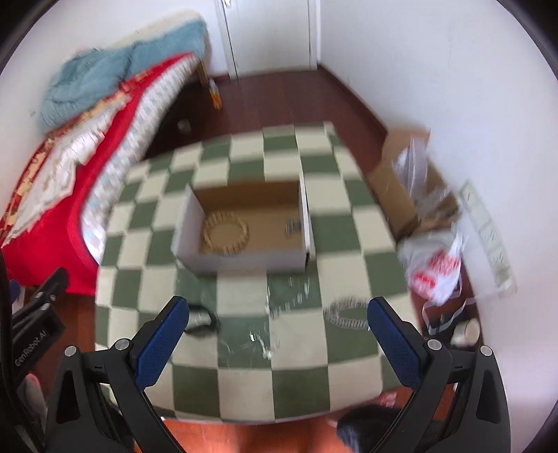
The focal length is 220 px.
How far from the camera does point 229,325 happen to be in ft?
0.910

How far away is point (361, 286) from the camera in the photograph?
289mm

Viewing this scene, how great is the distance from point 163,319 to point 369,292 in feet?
0.909

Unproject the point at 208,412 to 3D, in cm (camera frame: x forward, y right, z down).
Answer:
(21.4, -9.7, 24.6)

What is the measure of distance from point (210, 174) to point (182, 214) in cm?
16.5

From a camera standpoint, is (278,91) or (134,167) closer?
(134,167)

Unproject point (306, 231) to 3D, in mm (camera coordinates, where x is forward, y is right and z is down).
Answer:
(258, 35, -6)

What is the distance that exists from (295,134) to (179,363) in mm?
510

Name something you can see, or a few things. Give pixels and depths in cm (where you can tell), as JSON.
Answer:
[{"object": "brown carton", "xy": [394, 194], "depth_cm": 70.3}, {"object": "white plastic bag", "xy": [432, 268], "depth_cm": 54.9}, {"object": "teal blanket", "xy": [87, 83]}, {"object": "open white cardboard box", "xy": [243, 258], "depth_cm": 26.3}, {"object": "silver chain bracelet", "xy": [346, 313]}, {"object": "pale beaded bracelet", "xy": [226, 233]}]

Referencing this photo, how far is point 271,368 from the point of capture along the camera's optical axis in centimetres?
24.6

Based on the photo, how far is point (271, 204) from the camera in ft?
1.161

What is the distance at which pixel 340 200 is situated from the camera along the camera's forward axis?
14.25 inches

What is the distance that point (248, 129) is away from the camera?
119.6 centimetres

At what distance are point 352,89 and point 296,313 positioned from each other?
1.680 m

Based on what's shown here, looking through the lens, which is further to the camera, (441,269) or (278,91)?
(278,91)

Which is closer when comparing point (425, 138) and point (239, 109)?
point (425, 138)

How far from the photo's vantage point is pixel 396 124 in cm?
91.9

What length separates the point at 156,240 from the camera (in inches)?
13.88
